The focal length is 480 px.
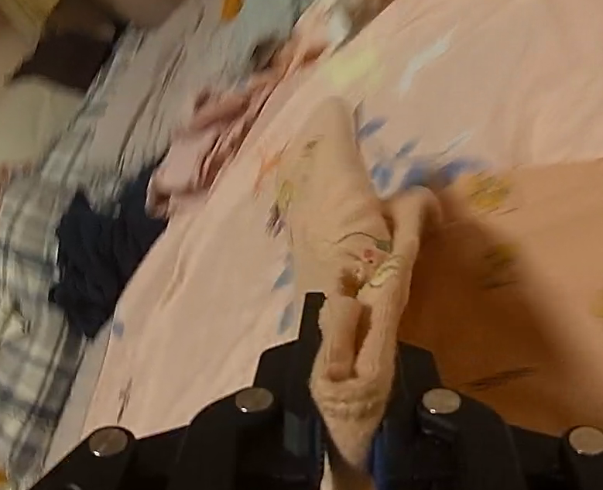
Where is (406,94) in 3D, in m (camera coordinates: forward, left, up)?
(0.384, -0.089, 0.128)

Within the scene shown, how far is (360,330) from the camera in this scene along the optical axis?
100 mm

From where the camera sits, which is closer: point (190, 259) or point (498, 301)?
point (498, 301)

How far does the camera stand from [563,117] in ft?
0.770

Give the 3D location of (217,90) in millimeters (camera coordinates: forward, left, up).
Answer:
(707, 134, 237)

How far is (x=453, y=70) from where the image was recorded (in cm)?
34.4

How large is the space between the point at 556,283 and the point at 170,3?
1637 mm

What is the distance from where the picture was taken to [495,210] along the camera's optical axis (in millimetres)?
228

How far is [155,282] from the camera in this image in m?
0.641

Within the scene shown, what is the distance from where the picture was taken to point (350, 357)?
9.3cm

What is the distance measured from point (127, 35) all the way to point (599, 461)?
5.201 feet

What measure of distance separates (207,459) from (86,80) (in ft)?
4.793

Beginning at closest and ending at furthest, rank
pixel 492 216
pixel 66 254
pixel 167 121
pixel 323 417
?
pixel 323 417, pixel 492 216, pixel 66 254, pixel 167 121

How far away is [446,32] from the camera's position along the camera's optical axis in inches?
14.69

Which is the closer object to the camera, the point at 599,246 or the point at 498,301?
the point at 599,246

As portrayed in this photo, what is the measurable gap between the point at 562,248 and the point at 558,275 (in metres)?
0.012

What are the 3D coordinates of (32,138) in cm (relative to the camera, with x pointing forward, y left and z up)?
(116.5, 77.2, 27.5)

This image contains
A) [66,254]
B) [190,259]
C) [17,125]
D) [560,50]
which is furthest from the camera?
[17,125]

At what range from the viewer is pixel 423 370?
9.1 cm

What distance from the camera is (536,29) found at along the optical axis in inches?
11.04

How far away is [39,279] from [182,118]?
0.436 m

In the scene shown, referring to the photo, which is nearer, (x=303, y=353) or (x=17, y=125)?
(x=303, y=353)

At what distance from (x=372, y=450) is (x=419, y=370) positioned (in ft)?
0.066
